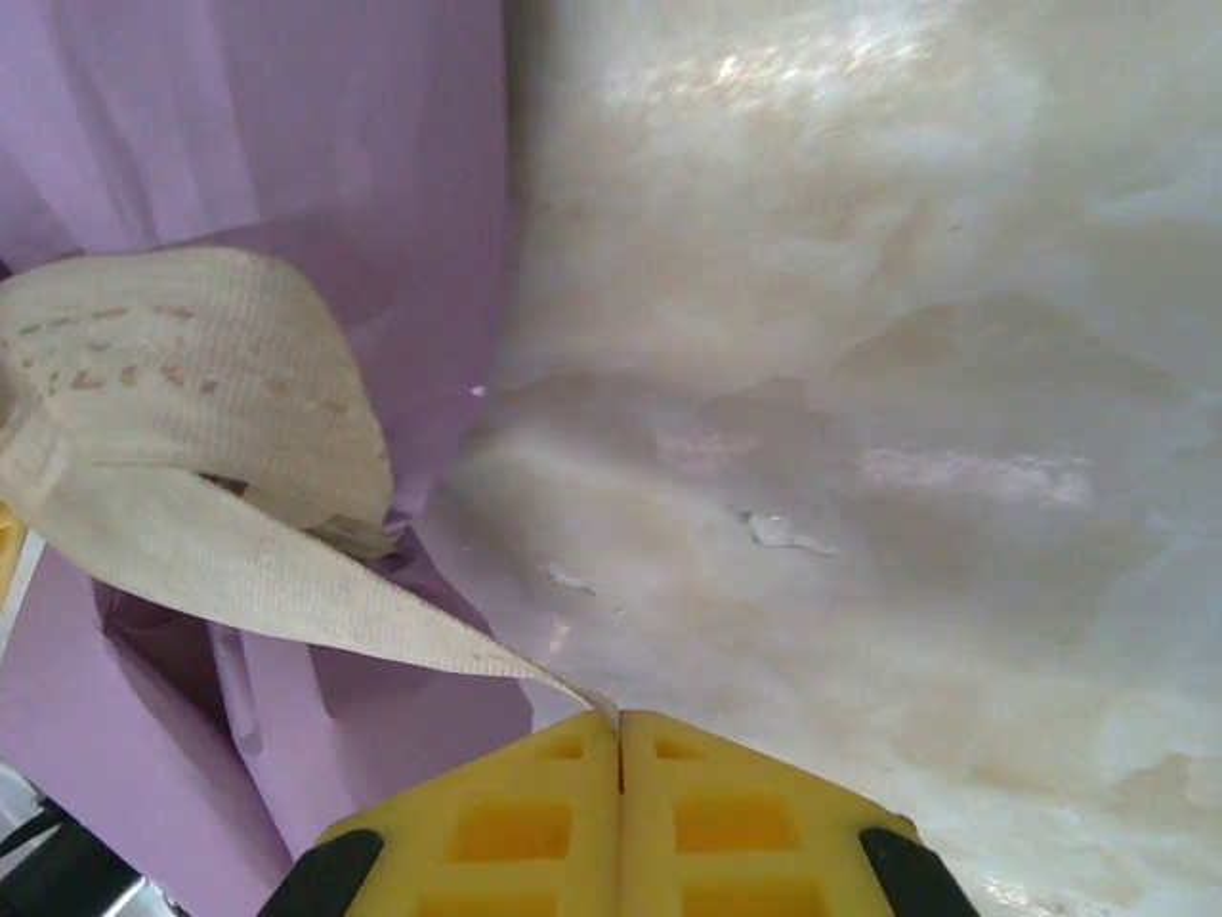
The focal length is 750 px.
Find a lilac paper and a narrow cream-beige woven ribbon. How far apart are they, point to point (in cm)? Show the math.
Lilac paper: at (325, 134), depth ≈ 8.5 cm
Narrow cream-beige woven ribbon: at (167, 373), depth ≈ 8.1 cm
Gap across the image ≈ 3.2 cm
Depth gap = 8.5 - 8.1 = 0.4 cm
Distance = sqrt(gap across the image^2 + depth gap^2) = sqrt(3.2^2 + 0.4^2) = 3.2 cm
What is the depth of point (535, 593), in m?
0.172
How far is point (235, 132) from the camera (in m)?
0.080
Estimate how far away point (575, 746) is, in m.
0.081
